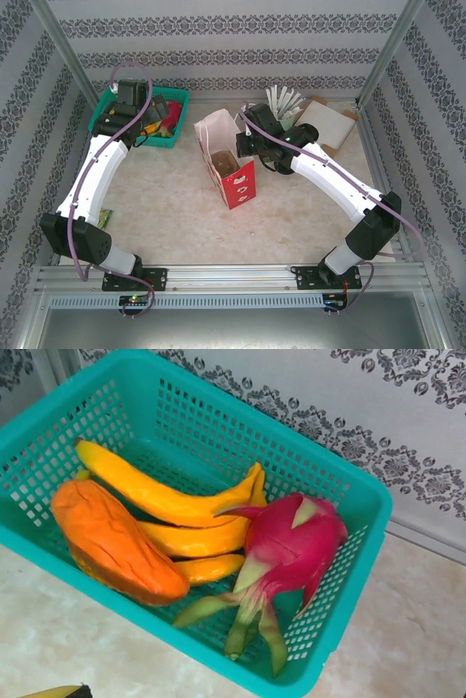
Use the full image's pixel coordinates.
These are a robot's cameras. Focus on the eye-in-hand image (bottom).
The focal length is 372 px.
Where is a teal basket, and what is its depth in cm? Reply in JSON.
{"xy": [375, 509], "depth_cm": 40.1}
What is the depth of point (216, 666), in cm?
28.7
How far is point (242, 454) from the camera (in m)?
0.44
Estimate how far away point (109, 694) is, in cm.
35.7
